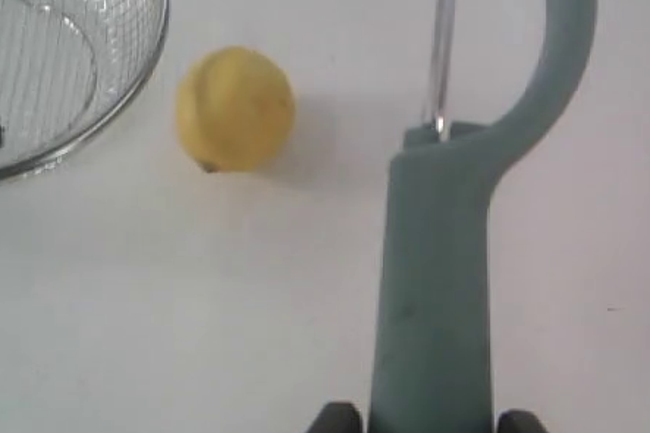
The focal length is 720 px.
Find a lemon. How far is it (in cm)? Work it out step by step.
Pixel: (234, 96)
Opposite edges: (236, 47), (236, 170)
Apparent size = 170 - 47 = 123 px
Physical size ≈ 6.2 cm
Depth = focal length × physical size / apparent size = 720 × 6.2 / 123 = 36.3 cm
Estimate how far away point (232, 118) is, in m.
0.353
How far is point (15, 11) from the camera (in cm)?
42.0
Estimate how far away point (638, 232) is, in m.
0.423
